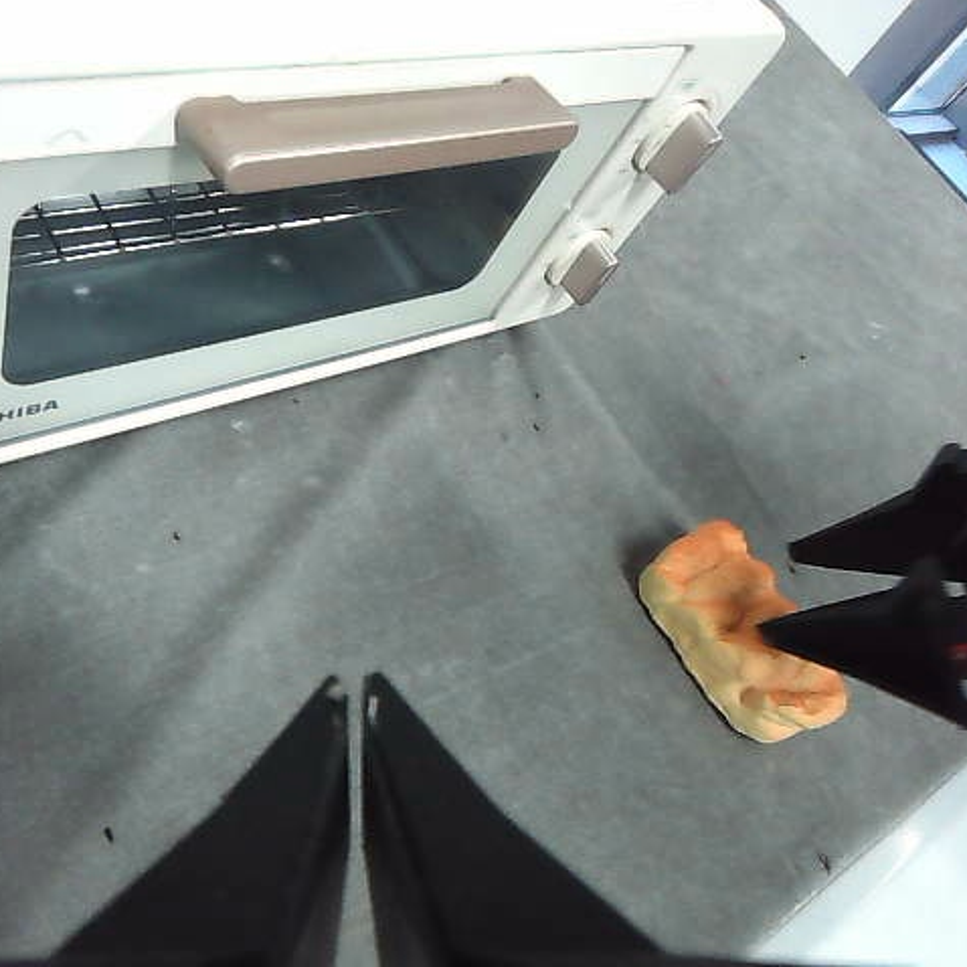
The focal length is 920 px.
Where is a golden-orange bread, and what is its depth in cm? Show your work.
Position in the image: (709, 591)
Endpoints: (692, 673), (792, 605)
Apparent size = sqrt((792 - 692)^2 + (673 - 605)^2) = 121 px
True size ≈ 5.5 cm
Distance from the camera = focal length * true size / apparent size = 920 * 5.5 / 121 = 41.8 cm
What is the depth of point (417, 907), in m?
0.07
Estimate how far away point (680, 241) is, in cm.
66.0
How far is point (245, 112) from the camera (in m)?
0.25
